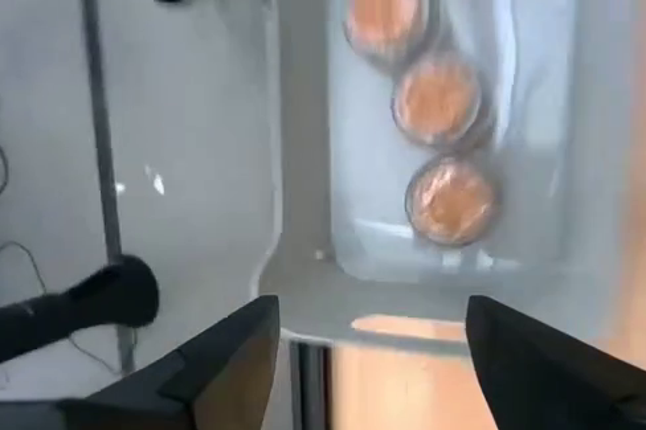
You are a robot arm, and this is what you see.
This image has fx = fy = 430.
the brown spice jar near (453, 196) horizontal side vs hand - Right
end effector advance needed to reach the brown spice jar near (453, 196) - 6.7 cm
